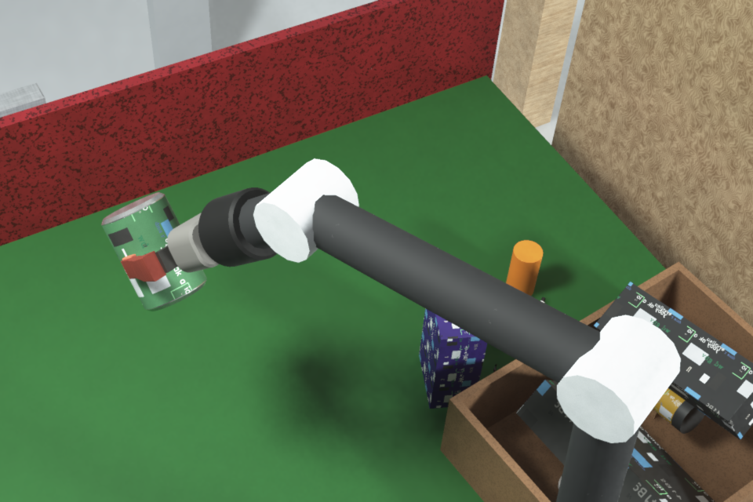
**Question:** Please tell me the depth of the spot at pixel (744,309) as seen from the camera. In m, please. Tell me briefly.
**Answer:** About 1.93 meters.

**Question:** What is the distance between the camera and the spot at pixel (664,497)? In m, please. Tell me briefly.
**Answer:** Close to 1.30 meters.

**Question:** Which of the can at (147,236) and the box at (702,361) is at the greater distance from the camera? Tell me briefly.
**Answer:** The box sits farther back.

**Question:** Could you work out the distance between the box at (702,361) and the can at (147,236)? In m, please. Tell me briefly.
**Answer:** They're about 0.68 meters apart.

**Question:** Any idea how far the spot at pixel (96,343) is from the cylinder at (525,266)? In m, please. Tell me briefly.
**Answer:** Roughly 0.60 meters.

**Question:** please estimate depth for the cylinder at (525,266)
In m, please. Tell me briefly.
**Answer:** It's roughly 1.61 meters from the lens.

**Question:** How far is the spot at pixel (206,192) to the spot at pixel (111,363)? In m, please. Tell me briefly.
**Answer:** Just about 0.34 meters.

